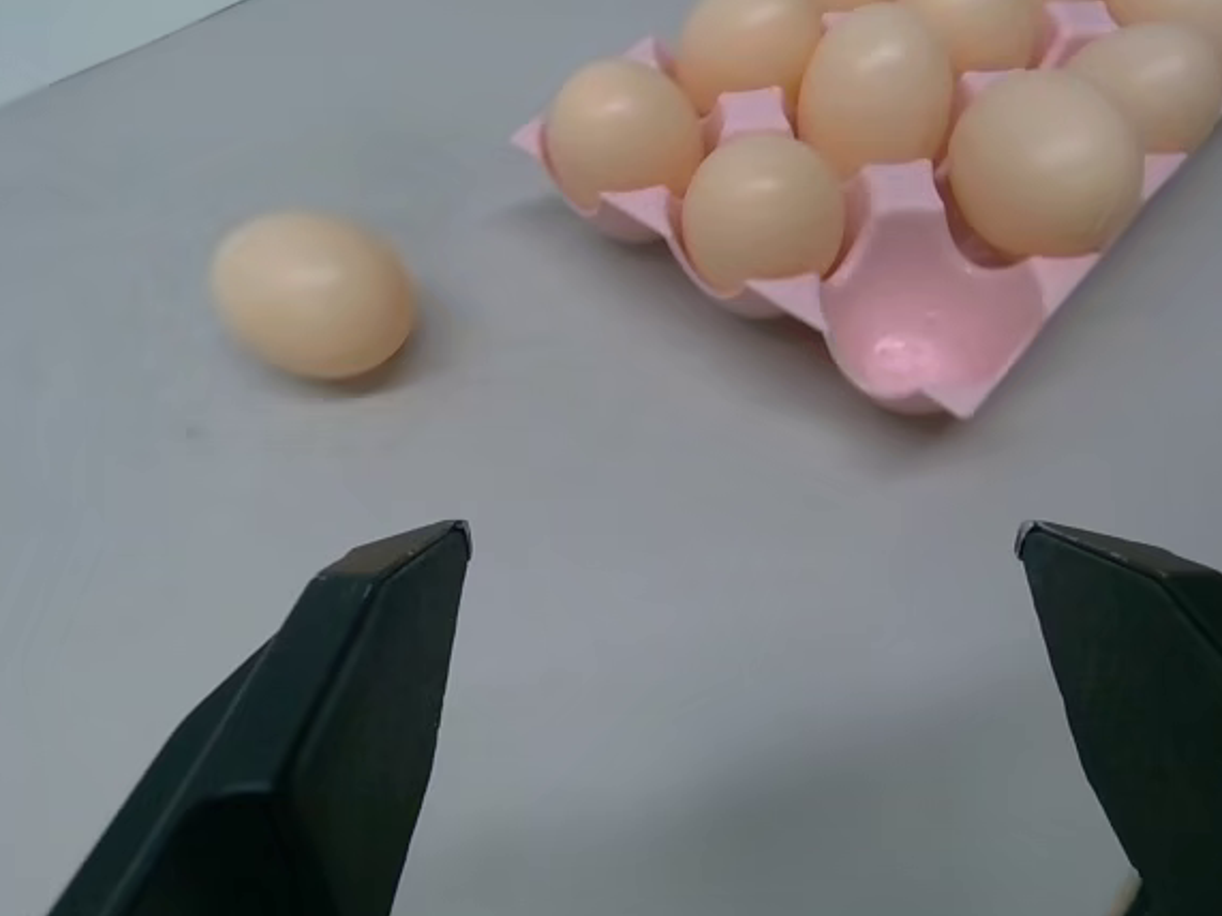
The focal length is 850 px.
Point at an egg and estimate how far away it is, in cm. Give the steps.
Position in the image: (762, 217)
Endpoints: (682, 226), (841, 192)
Span in pixels = √((841 − 682)² + (226 − 192)²) = 163 px
True span ≈ 3.7 cm
Distance from the camera = focal length × true span ÷ span in pixels = 850 × 3.7 ÷ 163 = 19.3 cm
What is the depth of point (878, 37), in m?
0.200
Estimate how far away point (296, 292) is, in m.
0.185
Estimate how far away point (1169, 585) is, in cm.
7.6
